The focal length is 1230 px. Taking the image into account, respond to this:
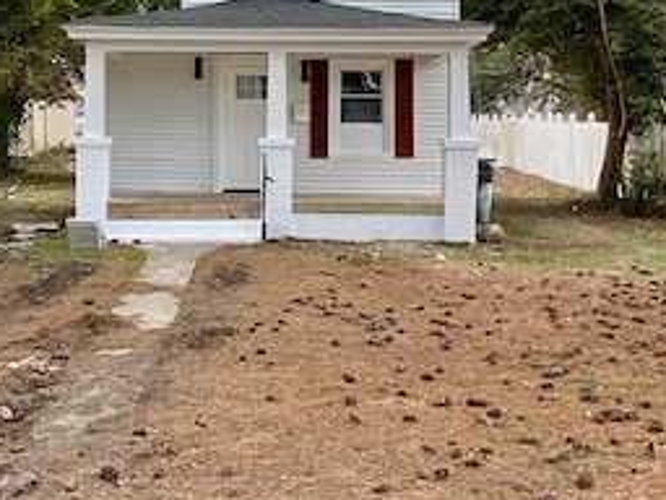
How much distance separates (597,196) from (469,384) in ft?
49.7

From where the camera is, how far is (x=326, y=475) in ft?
16.0

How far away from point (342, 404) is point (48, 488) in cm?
180

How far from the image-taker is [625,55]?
19.5 m

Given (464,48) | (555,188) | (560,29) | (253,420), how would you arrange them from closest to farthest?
(253,420) < (464,48) < (560,29) < (555,188)

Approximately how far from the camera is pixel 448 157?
14667 mm

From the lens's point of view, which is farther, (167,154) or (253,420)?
(167,154)

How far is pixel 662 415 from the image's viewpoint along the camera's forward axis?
6.04 meters

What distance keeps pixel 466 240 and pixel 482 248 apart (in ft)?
1.36

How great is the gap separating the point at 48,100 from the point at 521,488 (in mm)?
21967

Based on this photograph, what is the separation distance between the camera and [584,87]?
21522 millimetres

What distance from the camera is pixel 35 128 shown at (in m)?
36.0

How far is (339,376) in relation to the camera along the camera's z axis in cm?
680

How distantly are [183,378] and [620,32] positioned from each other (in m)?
14.1

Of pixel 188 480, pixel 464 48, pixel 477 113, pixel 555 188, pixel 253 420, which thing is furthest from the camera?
pixel 477 113

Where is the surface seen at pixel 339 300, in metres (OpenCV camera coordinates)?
(0.04, 0.39, 9.86)

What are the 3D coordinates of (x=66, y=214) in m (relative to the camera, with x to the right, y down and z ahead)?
(-3.84, -0.50, 17.49)

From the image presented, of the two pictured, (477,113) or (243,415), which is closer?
(243,415)

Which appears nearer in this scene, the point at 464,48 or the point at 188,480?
the point at 188,480

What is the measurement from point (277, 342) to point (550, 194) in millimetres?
17182

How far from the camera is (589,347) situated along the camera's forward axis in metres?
7.88

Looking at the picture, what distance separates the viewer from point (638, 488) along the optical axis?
4803mm

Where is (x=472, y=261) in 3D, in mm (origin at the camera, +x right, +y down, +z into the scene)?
(1439, 104, 13033)
